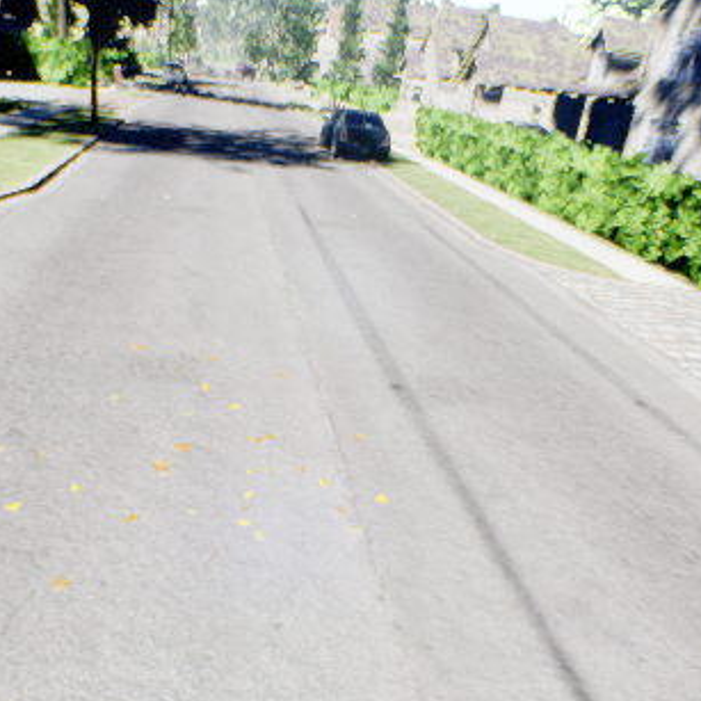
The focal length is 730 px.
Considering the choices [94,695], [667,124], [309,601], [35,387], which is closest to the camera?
[94,695]

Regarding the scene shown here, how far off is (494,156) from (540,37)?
3411 centimetres

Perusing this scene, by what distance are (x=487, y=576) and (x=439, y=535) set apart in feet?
1.56

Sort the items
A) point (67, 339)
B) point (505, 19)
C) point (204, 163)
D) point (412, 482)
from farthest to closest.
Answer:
1. point (505, 19)
2. point (204, 163)
3. point (67, 339)
4. point (412, 482)

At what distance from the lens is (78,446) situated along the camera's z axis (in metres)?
5.32

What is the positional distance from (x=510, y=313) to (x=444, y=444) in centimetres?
462

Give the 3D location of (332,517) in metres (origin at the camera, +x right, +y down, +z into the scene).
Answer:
(-0.13, 1.16, 4.98)

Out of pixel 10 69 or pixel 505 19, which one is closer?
pixel 10 69

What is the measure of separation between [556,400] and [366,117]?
67.0 ft

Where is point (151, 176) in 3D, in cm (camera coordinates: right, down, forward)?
(-467, -401, 1716)

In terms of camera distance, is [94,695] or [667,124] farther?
[667,124]

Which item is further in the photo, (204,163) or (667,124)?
(667,124)

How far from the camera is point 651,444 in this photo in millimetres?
6958

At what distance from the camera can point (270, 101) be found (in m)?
58.0

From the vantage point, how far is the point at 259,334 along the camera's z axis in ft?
26.9

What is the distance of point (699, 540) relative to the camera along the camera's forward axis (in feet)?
17.8

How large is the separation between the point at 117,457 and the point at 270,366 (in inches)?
93.9

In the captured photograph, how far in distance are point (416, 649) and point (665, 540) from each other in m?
2.43

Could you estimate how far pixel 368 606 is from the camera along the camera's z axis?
4165mm

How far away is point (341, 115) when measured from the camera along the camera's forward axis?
26308mm

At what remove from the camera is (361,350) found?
8.21m

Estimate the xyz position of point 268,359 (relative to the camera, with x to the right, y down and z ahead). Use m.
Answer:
(-0.87, 0.11, 7.54)

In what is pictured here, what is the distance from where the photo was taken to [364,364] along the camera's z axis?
7.82 meters
